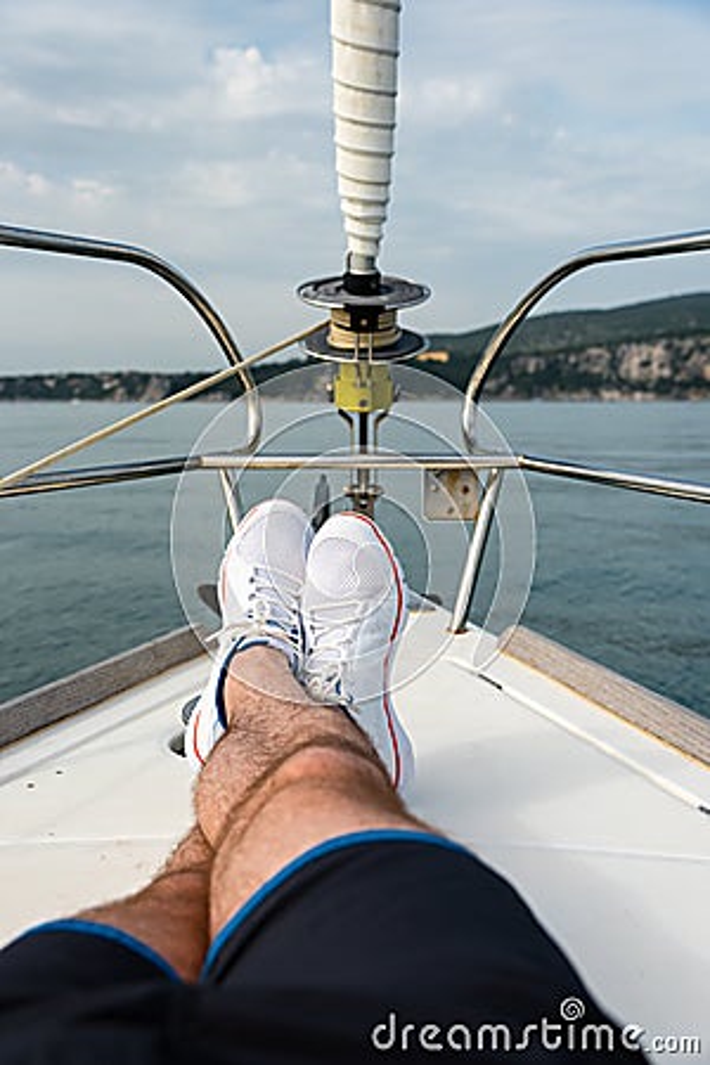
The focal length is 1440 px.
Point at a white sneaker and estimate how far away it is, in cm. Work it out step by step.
Pixel: (356, 630)
Opposite edges: (339, 514), (396, 786)
Apparent size = √((396 − 339)² + (786 − 514)²) = 278 px
True size ≈ 30.0 cm
Distance = focal length × true size ÷ apparent size = 1440 × 30.0 ÷ 278 = 155.4 cm
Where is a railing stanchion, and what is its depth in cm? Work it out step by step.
Pixel: (476, 552)
Opposite edges: (455, 630), (498, 469)
Apparent size = √((498 − 455)² + (630 − 469)²) = 167 px
True size ≈ 23.6 cm
Distance = focal length × true size ÷ apparent size = 1440 × 23.6 ÷ 167 = 203.5 cm
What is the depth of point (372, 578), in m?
1.565
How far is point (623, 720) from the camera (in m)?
1.810
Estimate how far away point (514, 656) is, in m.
2.060
